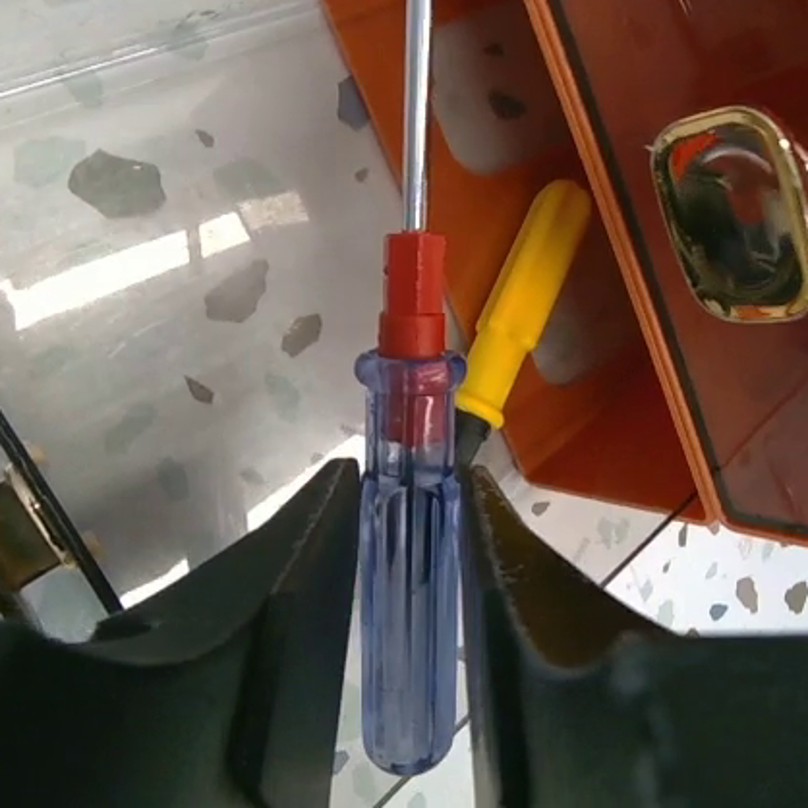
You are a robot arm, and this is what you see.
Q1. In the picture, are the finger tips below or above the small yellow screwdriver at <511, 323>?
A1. below

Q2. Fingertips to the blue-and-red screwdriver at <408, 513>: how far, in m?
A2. 0.020

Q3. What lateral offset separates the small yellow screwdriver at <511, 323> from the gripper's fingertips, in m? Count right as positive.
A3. 0.027

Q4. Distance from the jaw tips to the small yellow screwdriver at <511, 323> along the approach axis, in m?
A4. 0.075

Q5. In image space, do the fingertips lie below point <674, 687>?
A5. no

